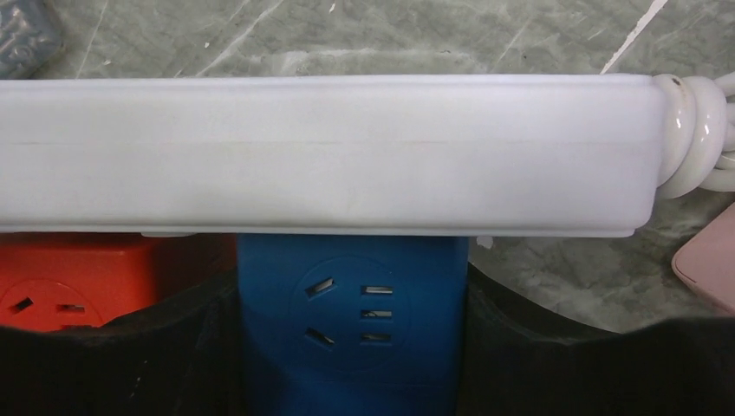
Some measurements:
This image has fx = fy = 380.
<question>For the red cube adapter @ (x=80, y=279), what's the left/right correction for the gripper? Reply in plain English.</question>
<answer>The off-center distance of the red cube adapter @ (x=80, y=279) from the gripper centerline is 70 mm left.</answer>
